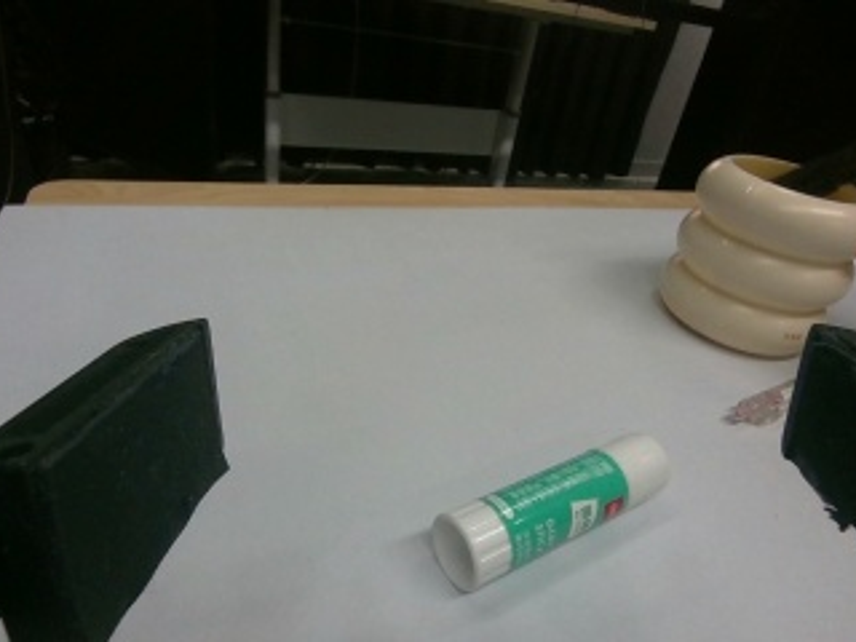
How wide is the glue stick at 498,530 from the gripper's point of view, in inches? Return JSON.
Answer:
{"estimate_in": 0.9}
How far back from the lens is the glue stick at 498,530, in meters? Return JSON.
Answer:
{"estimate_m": 0.181}
